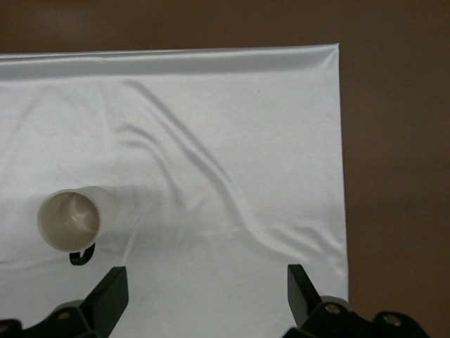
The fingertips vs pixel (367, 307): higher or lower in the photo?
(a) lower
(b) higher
b
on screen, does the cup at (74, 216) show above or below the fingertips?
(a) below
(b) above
b
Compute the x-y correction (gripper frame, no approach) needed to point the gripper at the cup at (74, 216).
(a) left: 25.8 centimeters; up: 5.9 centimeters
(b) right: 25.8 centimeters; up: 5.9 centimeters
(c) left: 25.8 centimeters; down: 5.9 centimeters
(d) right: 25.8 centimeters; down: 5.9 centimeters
c
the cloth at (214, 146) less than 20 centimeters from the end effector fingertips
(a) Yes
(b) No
b
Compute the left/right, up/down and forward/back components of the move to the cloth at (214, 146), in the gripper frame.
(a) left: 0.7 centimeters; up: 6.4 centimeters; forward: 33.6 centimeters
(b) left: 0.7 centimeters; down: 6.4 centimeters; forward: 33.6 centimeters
a
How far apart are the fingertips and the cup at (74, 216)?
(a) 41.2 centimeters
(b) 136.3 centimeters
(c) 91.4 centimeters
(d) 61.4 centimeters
a
